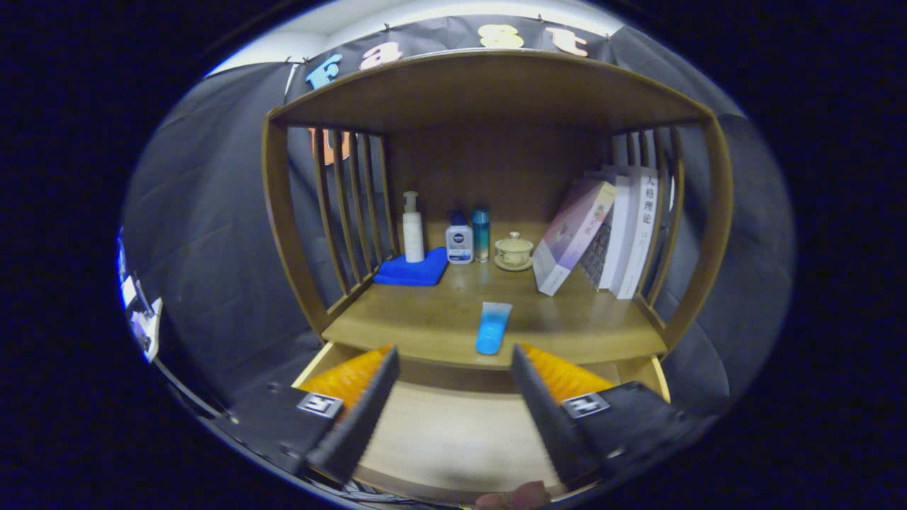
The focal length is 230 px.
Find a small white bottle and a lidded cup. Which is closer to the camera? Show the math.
Small white bottle: pixel (459, 239), depth ~ 50.2 cm
Lidded cup: pixel (514, 251), depth ~ 45.2 cm
Depths: 45.2 < 50.2
Closer: lidded cup
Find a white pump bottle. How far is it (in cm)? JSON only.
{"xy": [412, 228], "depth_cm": 50.4}
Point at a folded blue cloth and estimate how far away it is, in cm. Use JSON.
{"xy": [413, 270], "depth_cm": 45.3}
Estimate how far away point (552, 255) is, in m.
0.391
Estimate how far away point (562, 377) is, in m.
0.092
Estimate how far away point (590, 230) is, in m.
0.310
